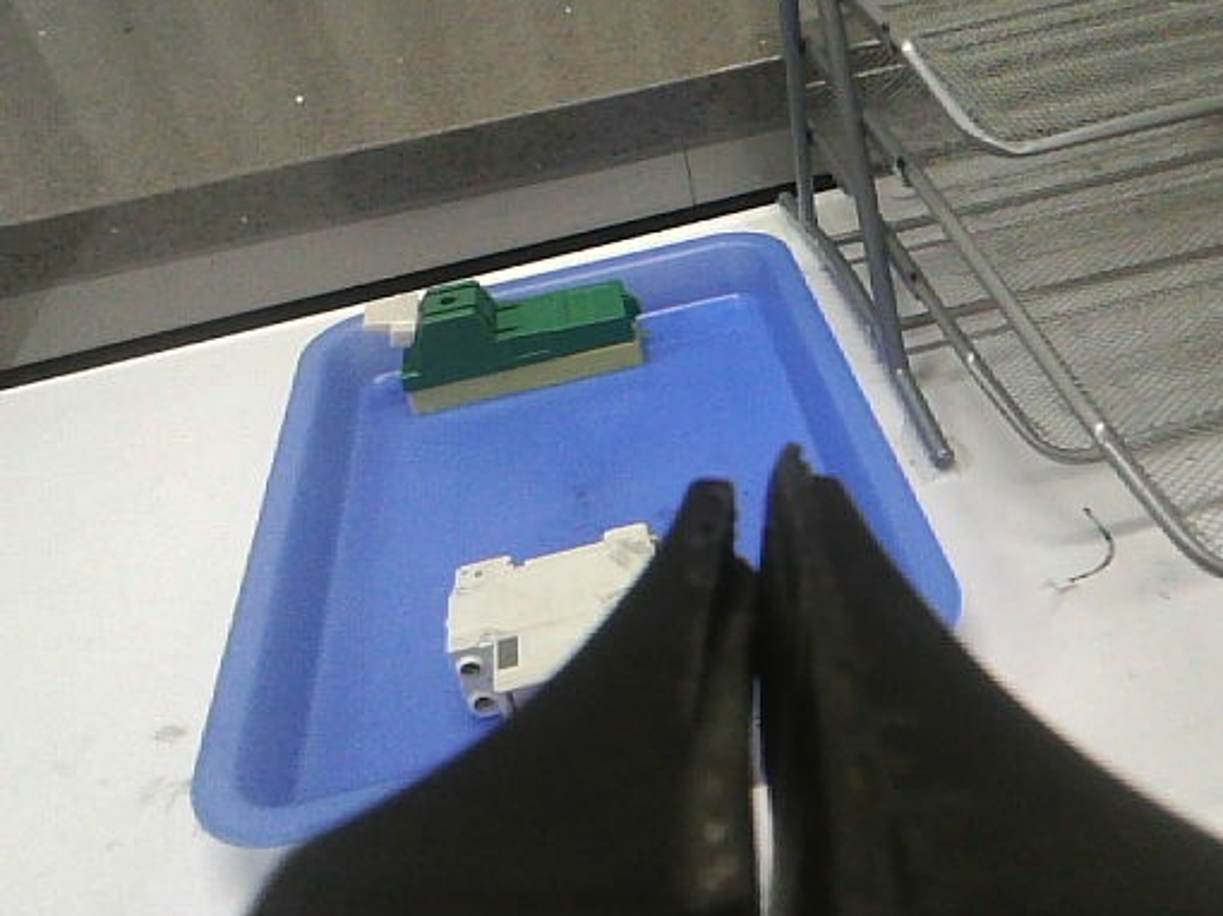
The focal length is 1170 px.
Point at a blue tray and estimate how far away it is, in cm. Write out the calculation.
Position in the image: (339, 706)
Endpoints: (235, 610), (861, 400)
Size in the image = √((861 − 235)² + (610 − 400)²) = 660 px
Actual size ≈ 26.0 cm
Depth = focal length × actual size ÷ size in the image = 1170 × 26.0 ÷ 660 = 46.1 cm
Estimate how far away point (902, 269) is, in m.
0.518
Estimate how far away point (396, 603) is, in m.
0.481
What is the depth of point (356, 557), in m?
0.508
